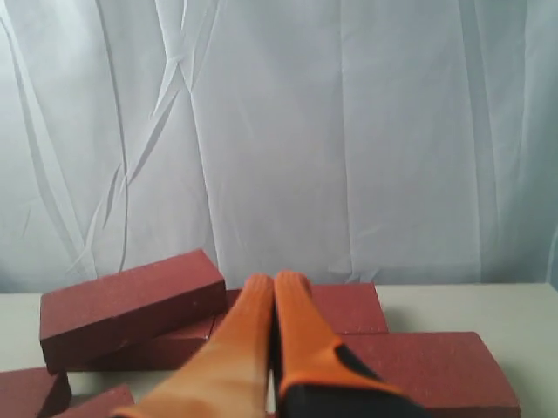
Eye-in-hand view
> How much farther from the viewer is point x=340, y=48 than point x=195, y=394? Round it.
59 cm
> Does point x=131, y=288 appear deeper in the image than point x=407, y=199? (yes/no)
no
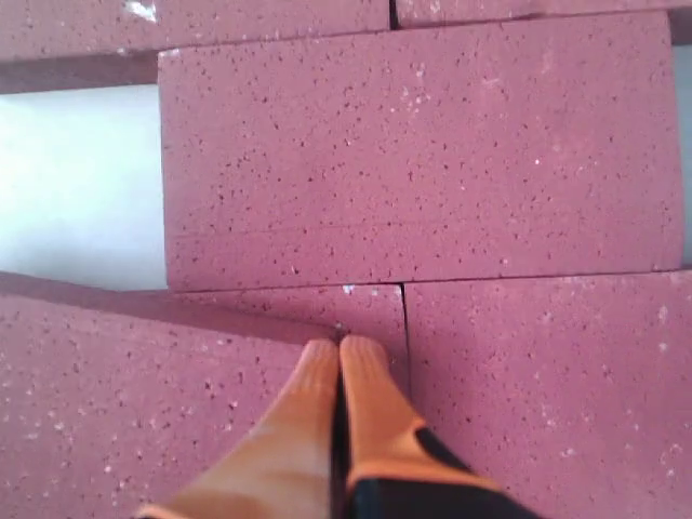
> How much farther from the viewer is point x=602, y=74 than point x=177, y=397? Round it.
5 cm
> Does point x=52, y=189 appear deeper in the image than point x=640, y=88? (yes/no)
yes
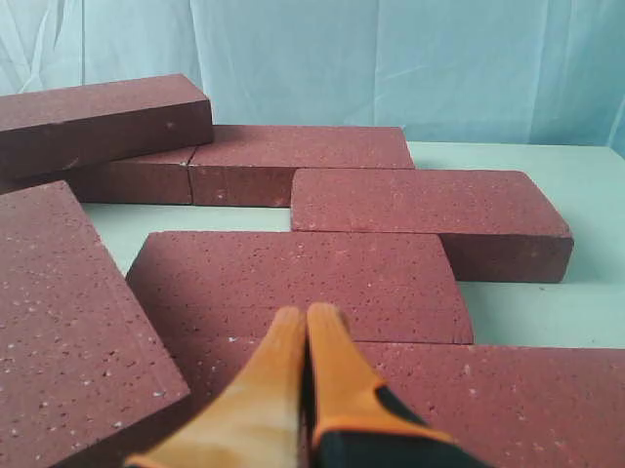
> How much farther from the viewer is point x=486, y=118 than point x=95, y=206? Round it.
16 cm
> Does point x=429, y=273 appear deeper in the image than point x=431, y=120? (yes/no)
no
